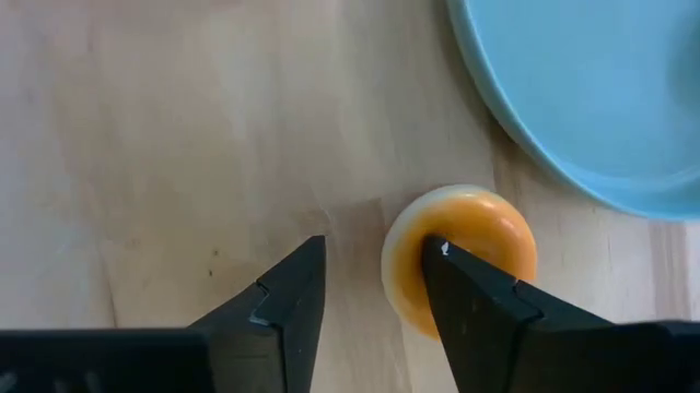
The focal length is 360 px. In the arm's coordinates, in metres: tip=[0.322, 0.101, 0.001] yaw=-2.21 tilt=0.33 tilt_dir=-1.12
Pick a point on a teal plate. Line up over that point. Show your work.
Teal plate: at (592, 98)
Going straight down, the gripper lands at: (381, 254)
Gap right in the image ≈ 0.080 m
Gap up in the image ≈ 0.052 m
Image right, in the arm's axes = (cos(yaw), sin(yaw)) = (cos(-2.21), sin(-2.21)) = (-0.597, -0.803)
Image up, in the arm's axes = (-sin(yaw), cos(yaw)) = (0.803, -0.597)
Move = gap right × image right + gap up × image up = 0.080 × (-0.597, -0.803) + 0.052 × (0.803, -0.597) = (-0.006, -0.095) m
New position = tip + move = (0.322, 0.101) + (-0.006, -0.095) = (0.316, 0.006) m
Distance to move = √((-0.006)² + (-0.095)²) = 0.095 m
Lined up to begin with (within 0.02 m)? 0.095 ≥ 0.02, so no
